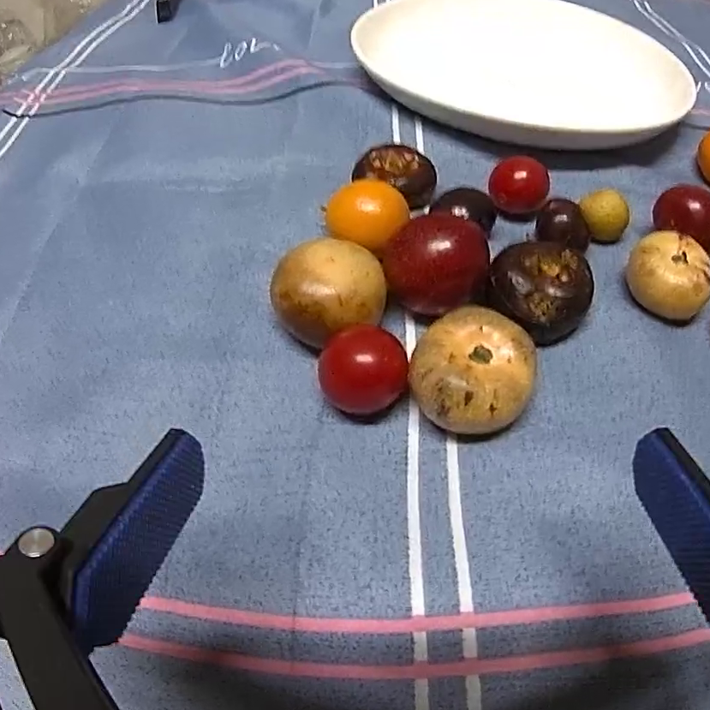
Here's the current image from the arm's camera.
Of the two objects, the tan round fruit near (470, 378) and the red tomato near (361, 370), the one with the shorter real length is the red tomato.
Horizontally in the image, the red tomato near (361, 370) is, relative to the white oval plate near (499, 64), to the left.
Given the location of the white oval plate near (499, 64), the move that brings the tan round fruit near (470, 378) there in camera terms is 4.8 centimetres to the right, 19.8 centimetres up and 21.7 centimetres forward.
Sliding the white oval plate near (499, 64) over to the red tomato near (361, 370) would move it in the image in this vertical direction: down.
toward the white oval plate near (499, 64), the camera-relative depth direction for the red tomato near (361, 370): farther
